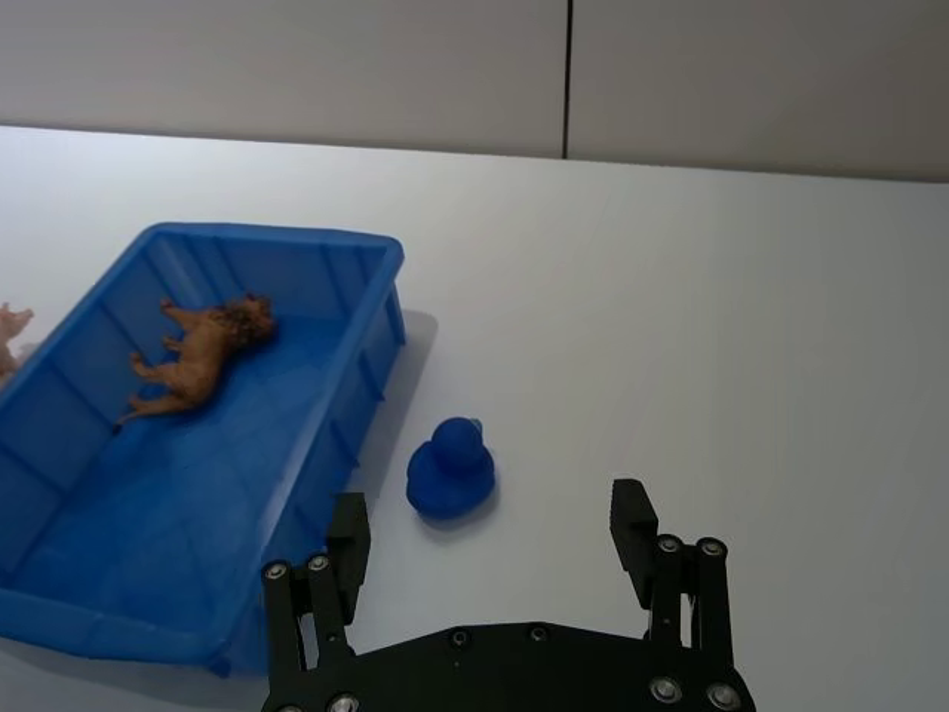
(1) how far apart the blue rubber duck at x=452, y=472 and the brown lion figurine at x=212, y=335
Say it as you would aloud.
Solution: Eighteen centimetres
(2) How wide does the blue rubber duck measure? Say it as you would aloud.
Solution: Four centimetres
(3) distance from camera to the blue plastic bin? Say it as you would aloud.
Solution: Thirty-one centimetres
